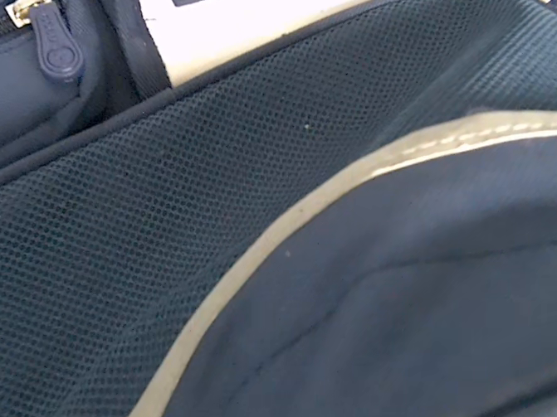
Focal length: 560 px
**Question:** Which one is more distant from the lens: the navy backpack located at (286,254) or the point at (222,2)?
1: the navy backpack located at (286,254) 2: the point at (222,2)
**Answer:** 2

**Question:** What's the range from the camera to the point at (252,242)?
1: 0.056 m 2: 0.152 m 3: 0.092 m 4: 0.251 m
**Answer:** 2

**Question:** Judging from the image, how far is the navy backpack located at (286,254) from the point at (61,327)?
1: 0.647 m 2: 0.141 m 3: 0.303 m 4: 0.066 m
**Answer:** 4

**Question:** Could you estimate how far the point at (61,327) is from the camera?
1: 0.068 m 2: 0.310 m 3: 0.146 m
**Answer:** 3

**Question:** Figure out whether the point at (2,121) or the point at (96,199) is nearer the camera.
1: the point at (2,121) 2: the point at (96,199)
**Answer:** 2

